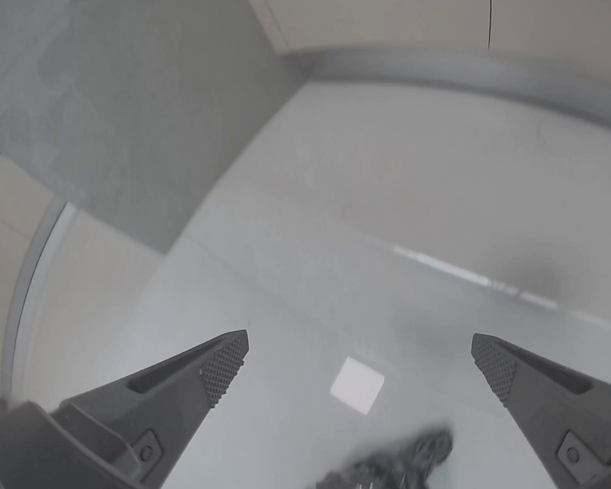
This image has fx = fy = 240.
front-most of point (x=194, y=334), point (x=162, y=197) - Point (x=194, y=334)
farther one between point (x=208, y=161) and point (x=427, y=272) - Point (x=208, y=161)
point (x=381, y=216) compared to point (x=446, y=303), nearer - Point (x=446, y=303)
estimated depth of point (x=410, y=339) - 24 cm
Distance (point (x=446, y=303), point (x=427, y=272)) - 4 cm
